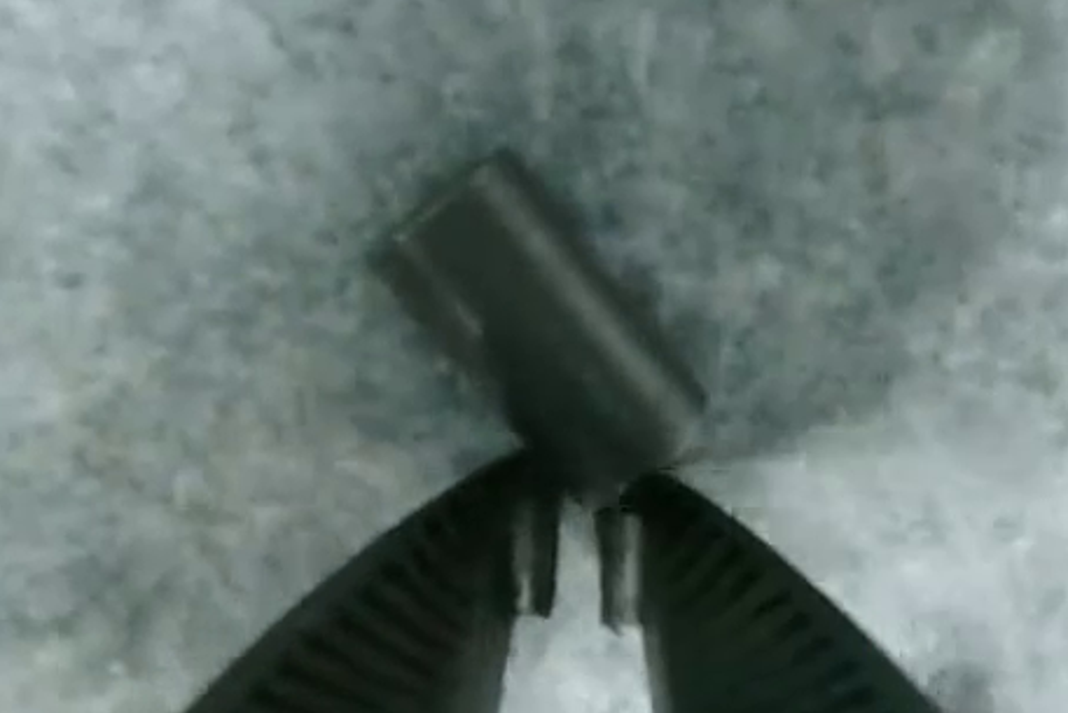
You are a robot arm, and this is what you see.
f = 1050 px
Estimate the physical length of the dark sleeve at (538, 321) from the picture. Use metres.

0.035 metres.

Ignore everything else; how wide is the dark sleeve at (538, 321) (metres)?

0.017 metres.

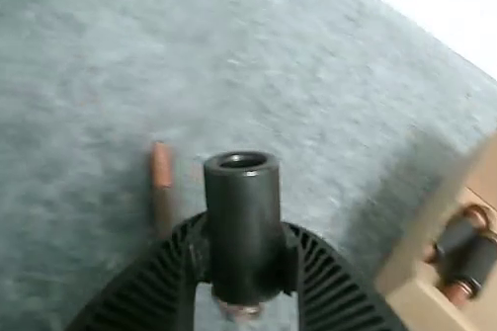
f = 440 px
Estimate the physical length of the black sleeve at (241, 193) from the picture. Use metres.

0.041 metres.

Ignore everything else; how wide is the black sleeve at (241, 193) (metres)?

0.020 metres.

